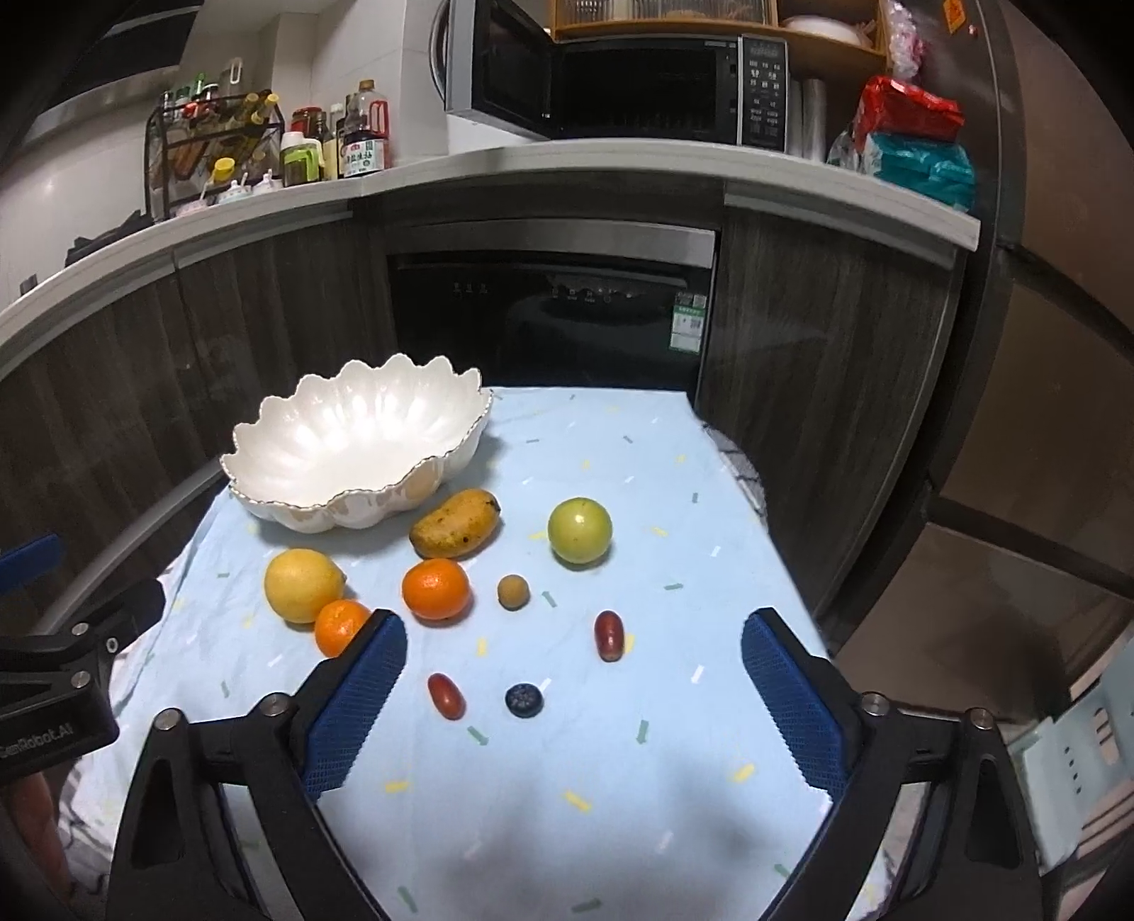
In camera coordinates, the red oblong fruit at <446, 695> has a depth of 22.6cm.
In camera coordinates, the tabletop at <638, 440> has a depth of 46.5cm.
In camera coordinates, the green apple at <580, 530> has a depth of 30.7cm.
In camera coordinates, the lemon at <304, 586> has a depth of 25.0cm.
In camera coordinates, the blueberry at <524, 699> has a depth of 22.8cm.
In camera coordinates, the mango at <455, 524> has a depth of 32.1cm.
